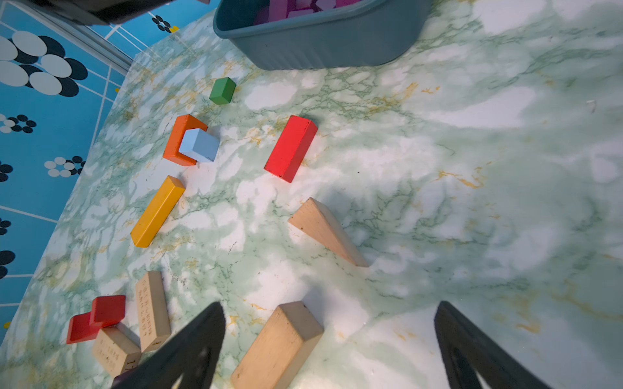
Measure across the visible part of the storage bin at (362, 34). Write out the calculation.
Real size ≈ 20.4 cm
Opposite edges: (217, 35), (418, 35)
Size in the image = 418 - 217 = 201 px
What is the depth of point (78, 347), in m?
0.293
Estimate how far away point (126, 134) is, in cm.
44.8
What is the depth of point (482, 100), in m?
0.163
